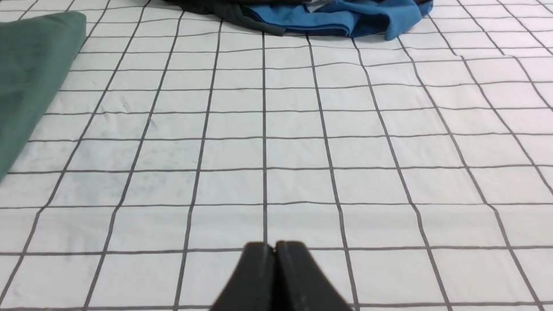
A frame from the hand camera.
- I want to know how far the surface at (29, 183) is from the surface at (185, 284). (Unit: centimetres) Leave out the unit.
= 14.8
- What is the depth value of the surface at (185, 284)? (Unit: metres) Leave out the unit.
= 0.292
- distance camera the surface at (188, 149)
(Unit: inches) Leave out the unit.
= 15.4
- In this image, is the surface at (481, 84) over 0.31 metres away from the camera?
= yes
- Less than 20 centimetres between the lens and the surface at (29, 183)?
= no
